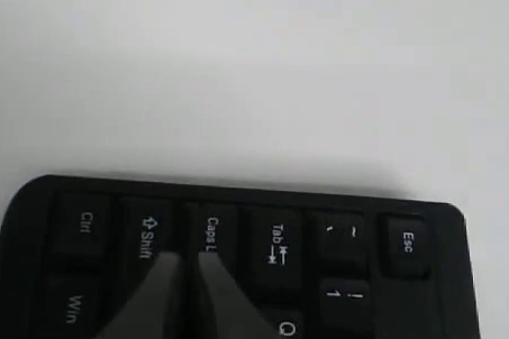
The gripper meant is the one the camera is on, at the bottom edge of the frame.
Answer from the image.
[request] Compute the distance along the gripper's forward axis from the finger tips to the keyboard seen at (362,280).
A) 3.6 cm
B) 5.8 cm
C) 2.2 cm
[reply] A) 3.6 cm
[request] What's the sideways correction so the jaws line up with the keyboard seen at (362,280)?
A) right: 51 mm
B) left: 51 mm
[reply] A) right: 51 mm
